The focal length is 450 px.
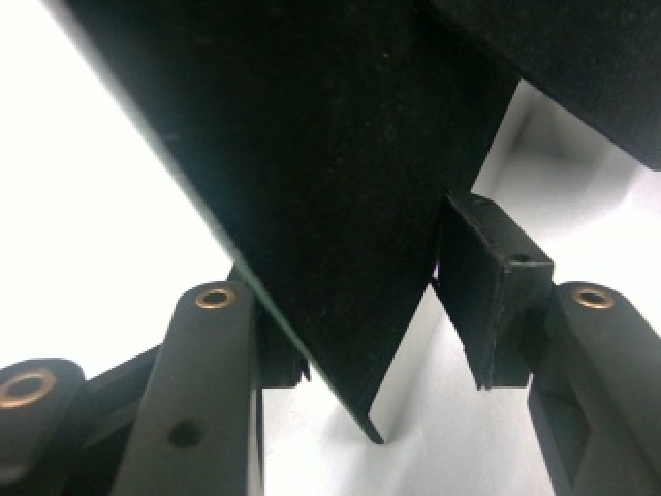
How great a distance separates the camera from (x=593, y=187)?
154mm

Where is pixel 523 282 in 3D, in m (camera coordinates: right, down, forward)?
(0.031, 0.005, 0.070)

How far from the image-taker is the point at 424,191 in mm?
89

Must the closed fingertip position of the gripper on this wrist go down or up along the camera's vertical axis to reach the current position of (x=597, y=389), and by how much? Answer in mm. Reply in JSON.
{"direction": "down", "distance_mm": 22}

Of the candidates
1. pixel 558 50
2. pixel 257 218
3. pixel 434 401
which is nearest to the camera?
pixel 257 218

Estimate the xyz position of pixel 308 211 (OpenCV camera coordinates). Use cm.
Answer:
(-0.3, -0.5, 6.7)

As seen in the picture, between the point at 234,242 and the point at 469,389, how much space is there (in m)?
0.092

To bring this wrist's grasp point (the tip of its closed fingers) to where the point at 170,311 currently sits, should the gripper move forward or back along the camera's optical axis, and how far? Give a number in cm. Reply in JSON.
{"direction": "forward", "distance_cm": 4.1}

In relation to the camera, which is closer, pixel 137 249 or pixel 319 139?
pixel 319 139

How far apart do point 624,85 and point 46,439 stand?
0.131 metres

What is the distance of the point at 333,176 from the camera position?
69mm

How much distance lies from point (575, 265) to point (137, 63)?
138 mm

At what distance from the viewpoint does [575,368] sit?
0.196ft

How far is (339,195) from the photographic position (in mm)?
71

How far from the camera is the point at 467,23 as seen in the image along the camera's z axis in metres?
0.073

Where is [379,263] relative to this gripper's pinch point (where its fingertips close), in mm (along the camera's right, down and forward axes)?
(-1, 7, -23)

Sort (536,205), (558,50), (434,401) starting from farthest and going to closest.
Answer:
(536,205) → (434,401) → (558,50)

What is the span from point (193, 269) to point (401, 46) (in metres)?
0.110

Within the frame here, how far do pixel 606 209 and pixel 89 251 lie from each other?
0.182 m

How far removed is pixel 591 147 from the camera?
0.164 meters

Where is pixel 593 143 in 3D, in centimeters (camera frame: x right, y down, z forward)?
(10.0, -4.0, 16.5)

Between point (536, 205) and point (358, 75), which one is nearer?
point (358, 75)

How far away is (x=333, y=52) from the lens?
61 mm

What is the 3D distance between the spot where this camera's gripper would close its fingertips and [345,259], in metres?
0.032

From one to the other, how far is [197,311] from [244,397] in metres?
0.021

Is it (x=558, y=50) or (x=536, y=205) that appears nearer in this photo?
(x=558, y=50)

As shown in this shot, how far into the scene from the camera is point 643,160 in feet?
0.414
